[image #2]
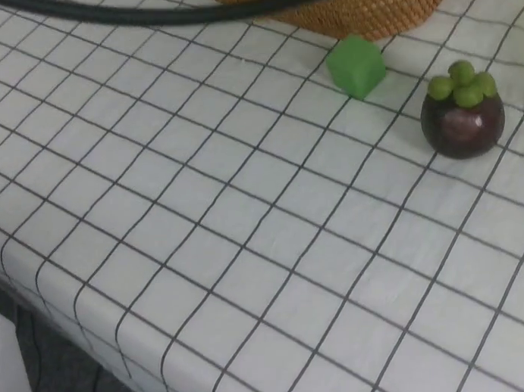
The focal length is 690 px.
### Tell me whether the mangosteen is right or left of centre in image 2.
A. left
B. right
B.

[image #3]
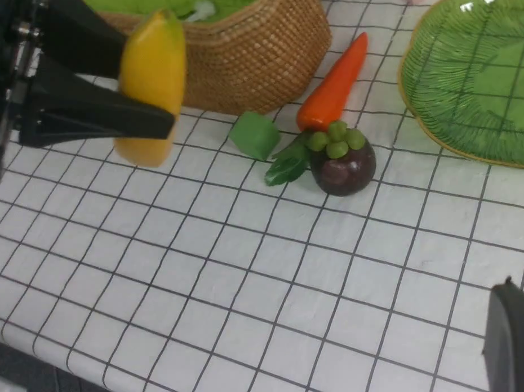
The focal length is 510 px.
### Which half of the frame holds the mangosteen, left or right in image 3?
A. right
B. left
A.

